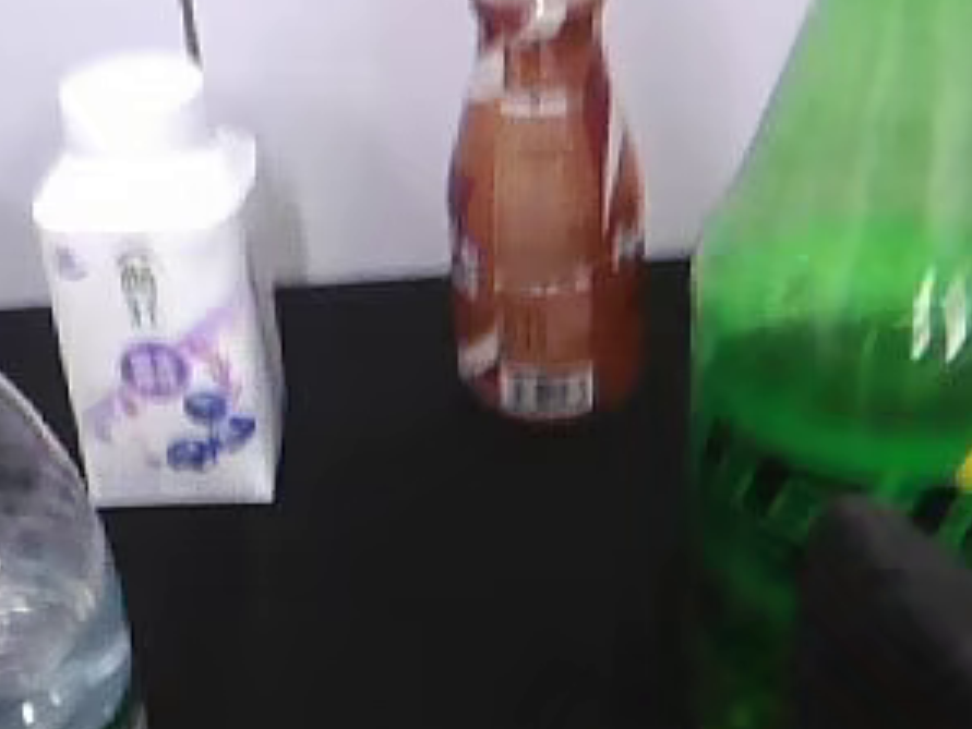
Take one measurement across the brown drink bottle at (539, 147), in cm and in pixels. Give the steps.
True size ≈ 4.9 cm
Endpoints: (453, 147), (633, 147)
Apparent size = 633 - 453 = 180 px
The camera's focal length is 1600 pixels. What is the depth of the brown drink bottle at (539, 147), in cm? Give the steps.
Depth = focal length × true size / apparent size = 1600 × 4.9 / 180 = 43.6 cm
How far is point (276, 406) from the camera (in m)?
0.431
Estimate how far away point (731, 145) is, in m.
0.524
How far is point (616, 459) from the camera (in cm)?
40.9
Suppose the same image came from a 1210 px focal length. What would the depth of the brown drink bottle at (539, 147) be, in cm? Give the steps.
Depth = focal length × true size / apparent size = 1210 × 4.9 / 180 = 32.9 cm
